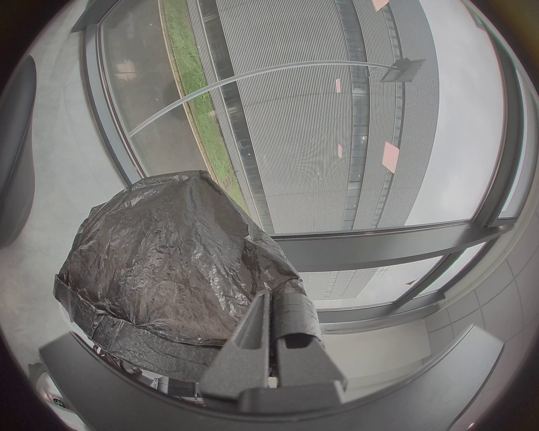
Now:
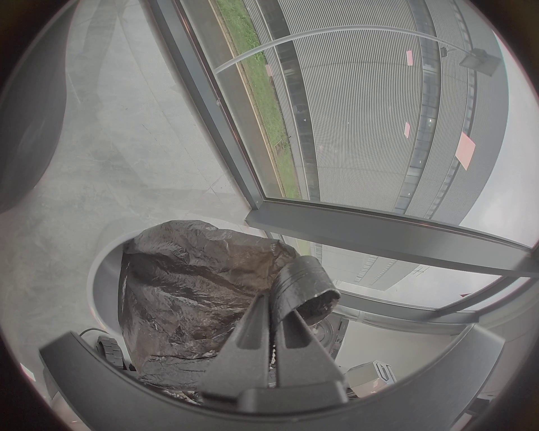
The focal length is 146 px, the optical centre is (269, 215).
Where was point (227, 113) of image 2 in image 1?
[143, 175]
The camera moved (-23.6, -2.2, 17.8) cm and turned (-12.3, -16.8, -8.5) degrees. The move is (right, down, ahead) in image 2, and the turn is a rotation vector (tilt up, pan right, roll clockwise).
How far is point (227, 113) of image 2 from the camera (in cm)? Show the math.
Same point in image 1: (143, 175)
Lens distortion: too large to triangulate
Depth by eye ≈ 46.8 cm
